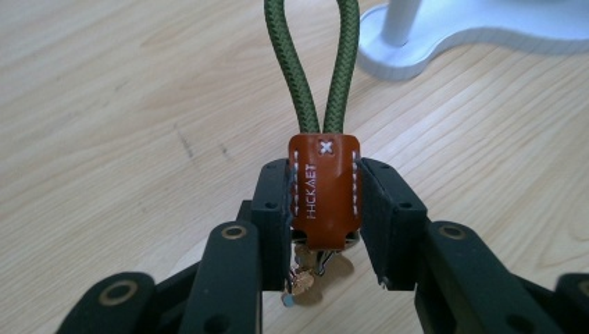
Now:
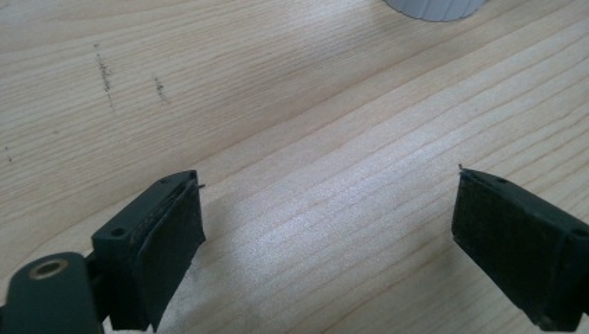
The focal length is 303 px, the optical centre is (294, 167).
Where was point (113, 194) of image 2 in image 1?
[212, 224]
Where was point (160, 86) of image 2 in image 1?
[225, 150]
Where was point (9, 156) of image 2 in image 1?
[142, 208]
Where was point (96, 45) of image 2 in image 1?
[175, 125]
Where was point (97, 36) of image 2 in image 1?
[174, 118]
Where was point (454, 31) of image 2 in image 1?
[411, 86]
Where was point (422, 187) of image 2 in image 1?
hidden
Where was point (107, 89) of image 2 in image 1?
[191, 156]
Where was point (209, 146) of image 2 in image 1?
hidden
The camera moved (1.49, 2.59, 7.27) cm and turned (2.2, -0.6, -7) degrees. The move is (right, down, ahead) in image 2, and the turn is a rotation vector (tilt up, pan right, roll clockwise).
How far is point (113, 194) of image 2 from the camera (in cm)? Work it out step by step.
Same point in image 1: (212, 224)
Lens distortion: small
With the camera's turn undone = (212, 224) rotated by (-2.2, 0.6, 7) degrees = (208, 226)
Disparity in x = 208 - 113 = 95 px
Pixels from centre = 208 - 294 = -86 px
Depth = (focal length × move right - pixels from centre × move ahead) / disparity = (303 × 1.49 - (-86) × 7.27) / 95 = (451.47 - (-625.22)) / 95 = 1076.69 / 95 = 11.3 cm
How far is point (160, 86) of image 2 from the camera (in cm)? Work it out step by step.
Same point in image 1: (225, 150)
Lens distortion: small
With the camera's turn undone = (225, 150) rotated by (-2.2, 0.6, 7) degrees = (230, 154)
Disparity in x = 230 - 160 = 70 px
Pixels from centre = 230 - 294 = -64 px
Depth = (focal length × move right - pixels from centre × move ahead) / disparity = (303 × 1.49 - (-64) × 7.27) / 70 = (451.47 - (-465.28)) / 70 = 916.75 / 70 = 13.1 cm
